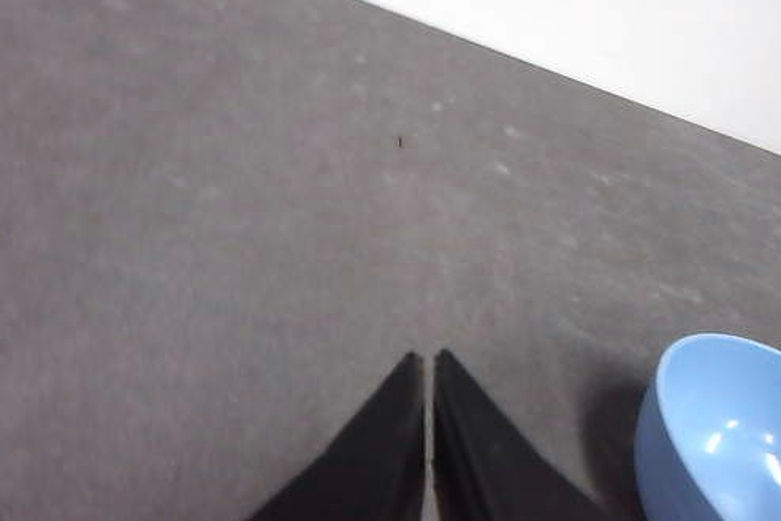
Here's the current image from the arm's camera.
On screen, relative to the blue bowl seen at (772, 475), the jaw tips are higher.
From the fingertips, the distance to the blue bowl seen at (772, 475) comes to 26.0 centimeters.
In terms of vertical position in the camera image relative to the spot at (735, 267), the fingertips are further down.
